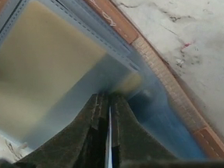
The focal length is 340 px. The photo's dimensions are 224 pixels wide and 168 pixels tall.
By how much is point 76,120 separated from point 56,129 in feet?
0.209

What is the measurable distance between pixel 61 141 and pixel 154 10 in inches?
2.39

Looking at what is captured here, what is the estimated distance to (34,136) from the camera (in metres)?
0.180

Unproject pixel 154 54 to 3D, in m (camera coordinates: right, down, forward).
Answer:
(0.017, -0.012, 0.134)

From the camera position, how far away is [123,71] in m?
0.137

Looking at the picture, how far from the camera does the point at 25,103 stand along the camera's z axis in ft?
0.549

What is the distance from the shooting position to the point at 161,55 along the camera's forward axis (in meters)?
0.133

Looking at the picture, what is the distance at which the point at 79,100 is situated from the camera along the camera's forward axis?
155 millimetres

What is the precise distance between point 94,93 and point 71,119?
0.073 feet

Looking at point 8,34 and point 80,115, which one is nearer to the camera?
point 80,115

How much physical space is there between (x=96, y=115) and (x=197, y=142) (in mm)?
49

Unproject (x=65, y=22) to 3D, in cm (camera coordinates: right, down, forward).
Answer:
(-1.9, -2.5, 13.4)

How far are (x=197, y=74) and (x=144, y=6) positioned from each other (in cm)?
3.3

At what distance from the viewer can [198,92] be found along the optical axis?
5.21 inches

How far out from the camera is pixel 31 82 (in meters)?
0.158

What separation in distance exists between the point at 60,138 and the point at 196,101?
6.2 centimetres

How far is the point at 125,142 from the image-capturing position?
0.091m

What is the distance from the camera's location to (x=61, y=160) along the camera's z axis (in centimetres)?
8.0

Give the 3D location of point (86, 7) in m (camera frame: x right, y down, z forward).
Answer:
(-0.010, -0.030, 0.133)

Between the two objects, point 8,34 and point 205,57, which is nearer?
point 205,57
